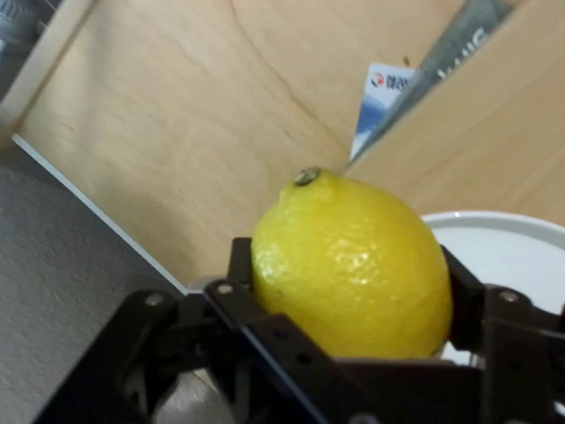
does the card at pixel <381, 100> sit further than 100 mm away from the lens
yes
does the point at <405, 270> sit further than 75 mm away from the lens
yes
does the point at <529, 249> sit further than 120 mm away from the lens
yes
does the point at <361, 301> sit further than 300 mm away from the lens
no
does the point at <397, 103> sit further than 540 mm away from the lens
no
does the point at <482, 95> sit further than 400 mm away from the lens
no
